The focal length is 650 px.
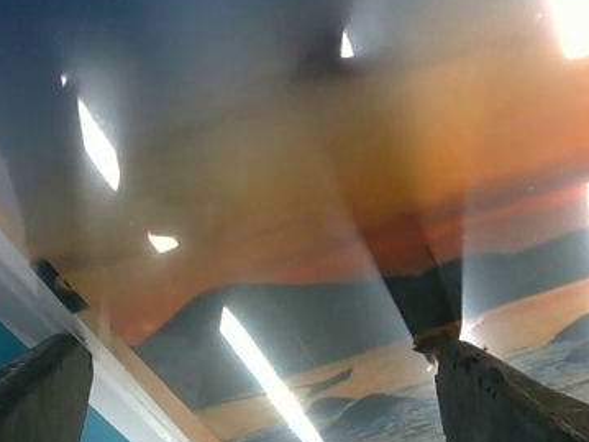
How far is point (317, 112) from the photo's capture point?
11.0cm

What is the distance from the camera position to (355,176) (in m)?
0.119

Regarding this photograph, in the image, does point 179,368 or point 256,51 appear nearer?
point 256,51

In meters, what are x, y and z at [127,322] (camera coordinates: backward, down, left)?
(-0.137, 0.022, 0.036)

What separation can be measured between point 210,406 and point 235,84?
0.289 feet

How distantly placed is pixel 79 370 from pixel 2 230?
0.119ft

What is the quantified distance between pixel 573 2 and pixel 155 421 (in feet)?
0.424

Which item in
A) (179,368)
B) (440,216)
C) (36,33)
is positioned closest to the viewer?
(36,33)

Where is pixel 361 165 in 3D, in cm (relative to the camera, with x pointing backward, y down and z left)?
(-11.7, -1.0, -1.2)

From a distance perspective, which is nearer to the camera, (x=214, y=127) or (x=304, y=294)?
(x=214, y=127)

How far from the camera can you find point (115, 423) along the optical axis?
15.8cm

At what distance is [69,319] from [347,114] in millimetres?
73

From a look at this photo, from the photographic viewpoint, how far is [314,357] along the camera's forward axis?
15.0 cm

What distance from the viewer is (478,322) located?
5.70 inches

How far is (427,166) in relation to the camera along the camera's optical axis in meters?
0.118

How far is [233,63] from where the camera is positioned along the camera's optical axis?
4.06 inches

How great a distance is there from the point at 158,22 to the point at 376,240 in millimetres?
58

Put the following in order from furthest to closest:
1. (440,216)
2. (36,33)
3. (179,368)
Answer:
(179,368) → (440,216) → (36,33)

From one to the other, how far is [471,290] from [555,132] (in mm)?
39

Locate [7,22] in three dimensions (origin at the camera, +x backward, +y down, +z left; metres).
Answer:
(-0.096, -0.029, 0.043)

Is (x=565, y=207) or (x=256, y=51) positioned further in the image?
(x=565, y=207)

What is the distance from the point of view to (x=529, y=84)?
4.31 inches

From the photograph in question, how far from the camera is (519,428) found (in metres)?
0.099
